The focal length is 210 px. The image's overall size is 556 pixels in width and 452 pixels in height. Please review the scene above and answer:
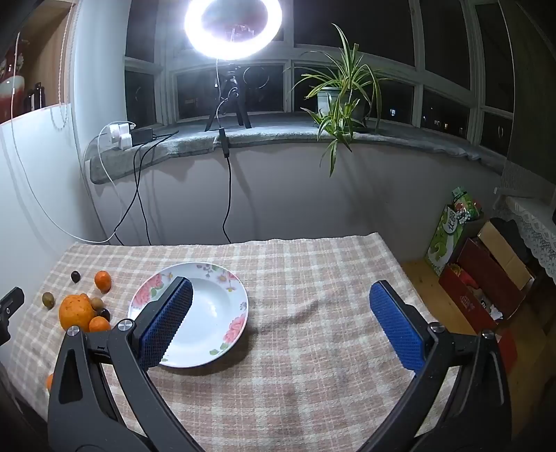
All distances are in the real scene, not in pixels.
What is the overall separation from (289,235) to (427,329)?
546 millimetres

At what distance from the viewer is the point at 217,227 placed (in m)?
0.578

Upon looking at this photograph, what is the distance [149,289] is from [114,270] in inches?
5.88

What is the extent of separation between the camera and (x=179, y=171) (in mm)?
488

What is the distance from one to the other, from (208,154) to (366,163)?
1.296 feet

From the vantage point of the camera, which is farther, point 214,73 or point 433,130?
point 433,130

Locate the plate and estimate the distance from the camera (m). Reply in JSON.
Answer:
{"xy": [205, 330], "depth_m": 0.248}

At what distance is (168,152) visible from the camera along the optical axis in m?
0.441

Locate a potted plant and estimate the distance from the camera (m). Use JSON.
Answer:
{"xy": [342, 90], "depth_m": 0.381}

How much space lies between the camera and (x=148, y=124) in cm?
94.2

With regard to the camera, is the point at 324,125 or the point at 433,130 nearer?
the point at 324,125

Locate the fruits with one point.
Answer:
(74, 311)

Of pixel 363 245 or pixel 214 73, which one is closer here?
pixel 363 245

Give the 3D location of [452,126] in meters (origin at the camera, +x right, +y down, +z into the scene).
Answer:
(1.347, -0.726, 1.141)

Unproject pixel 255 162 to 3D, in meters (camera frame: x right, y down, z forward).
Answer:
(-0.057, -0.134, 0.494)

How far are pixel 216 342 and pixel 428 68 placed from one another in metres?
1.782

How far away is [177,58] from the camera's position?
2.808ft

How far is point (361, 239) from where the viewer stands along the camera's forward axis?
1.392 ft

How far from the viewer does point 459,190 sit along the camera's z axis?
52.8 cm

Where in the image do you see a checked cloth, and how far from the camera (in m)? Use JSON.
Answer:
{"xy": [312, 347], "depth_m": 0.231}

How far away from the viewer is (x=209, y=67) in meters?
0.923
